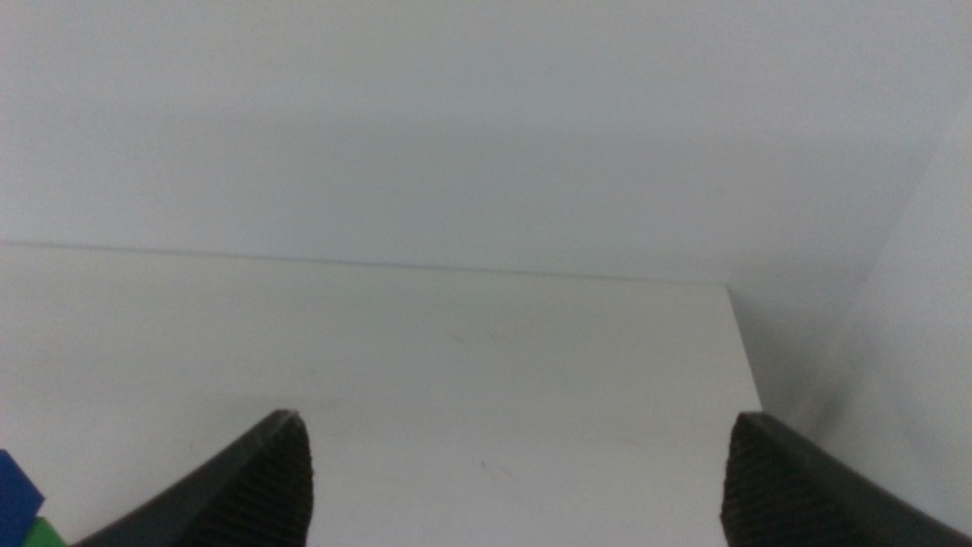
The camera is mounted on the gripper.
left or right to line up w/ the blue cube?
left
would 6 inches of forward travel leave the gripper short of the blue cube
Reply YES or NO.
YES
